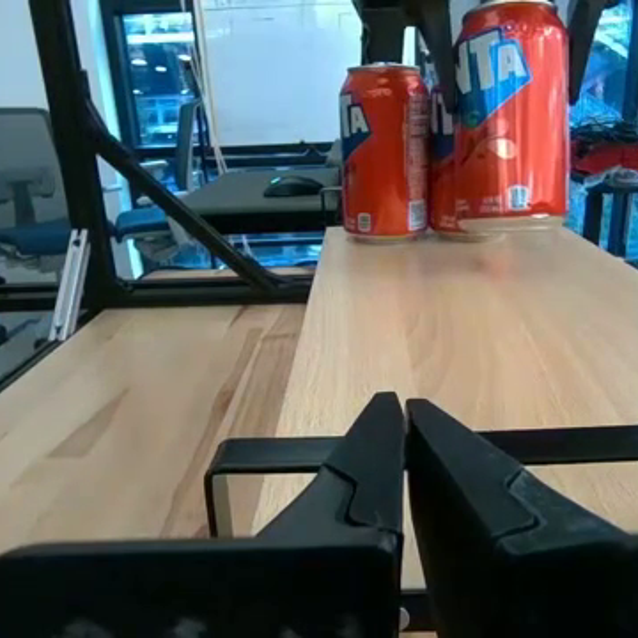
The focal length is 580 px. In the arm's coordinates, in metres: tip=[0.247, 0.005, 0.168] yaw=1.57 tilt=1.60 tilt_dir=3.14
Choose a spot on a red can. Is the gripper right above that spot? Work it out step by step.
Red can: pixel (513, 126)
Spot straight below the gripper: (412, 590)
Error right in the image ≈ 0.075 m
Error up in the image ≈ 0.233 m
Image right, in the arm's axes = (cos(yaw), sin(yaw)) = (cos(1.57), sin(1.57)) = (0.001, 1.000)
Image up, in the arm's axes = (-sin(yaw), cos(yaw)) = (-1.000, 0.001)
Move = error right × image right + error up × image up = 0.075 × (0.001, 1.000) + 0.233 × (-1.000, 0.001) = (-0.233, 0.075) m
New position = tip + move = (0.247, 0.005) + (-0.233, 0.075) = (0.014, 0.080) m
Length of the move = √((-0.233)² + 0.075²) = 0.245 m
Lined up (within 0.02 m)? 0.245 ≥ 0.02, so no
